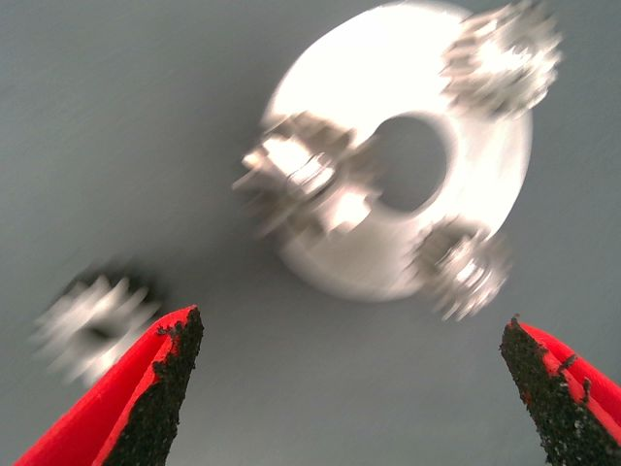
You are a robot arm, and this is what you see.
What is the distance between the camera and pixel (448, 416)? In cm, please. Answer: 27.1 centimetres
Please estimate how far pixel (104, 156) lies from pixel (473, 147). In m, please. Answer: 0.177 metres
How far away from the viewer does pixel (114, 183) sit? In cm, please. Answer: 16.1 centimetres
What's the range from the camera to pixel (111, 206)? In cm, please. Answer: 16.4 centimetres
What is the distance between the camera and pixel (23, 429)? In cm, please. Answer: 18.9 centimetres
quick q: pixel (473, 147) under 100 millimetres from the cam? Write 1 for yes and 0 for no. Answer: 0
